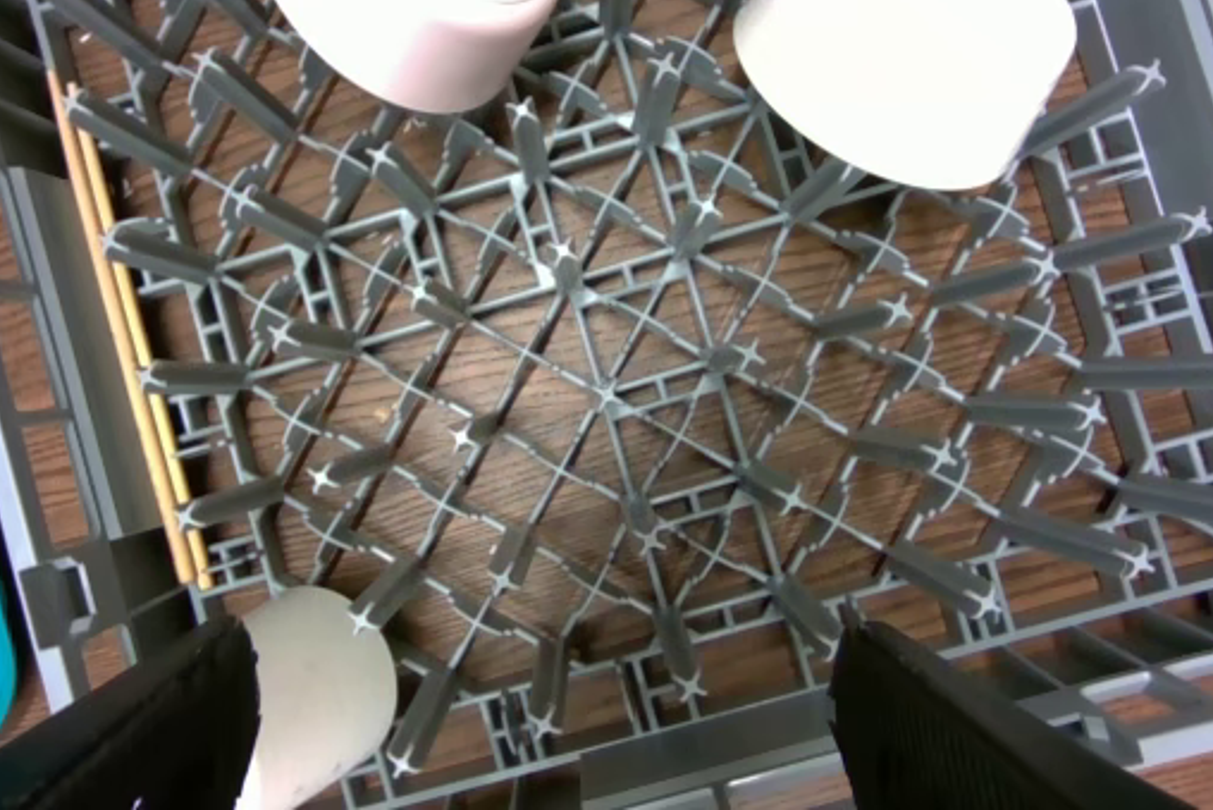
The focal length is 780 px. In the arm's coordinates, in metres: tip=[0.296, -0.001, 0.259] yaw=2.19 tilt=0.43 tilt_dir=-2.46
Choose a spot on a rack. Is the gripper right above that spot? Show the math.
Rack: at (600, 428)
Spot straight below the gripper: (563, 456)
Offset right in the image ~ 0.016 m
Offset up in the image ~ 0.013 m
Image right, in the arm's axes = (cos(yaw), sin(yaw)) = (cos(2.19), sin(2.19)) = (-0.580, 0.814)
Image up, in the arm's axes = (-sin(yaw), cos(yaw)) = (-0.814, -0.580)
Move = offset right * image right + offset up * image up = 0.016 * (-0.580, 0.814) + 0.013 * (-0.814, -0.580) = (-0.020, 0.005) m
Target = tip + move = (0.296, -0.001) + (-0.020, 0.005) = (0.276, 0.004) m
Distance to move = sqrt((-0.020)**2 + 0.005**2) = 0.021 m
Lined up (within 0.02 m)? 0.021 >= 0.02, so no
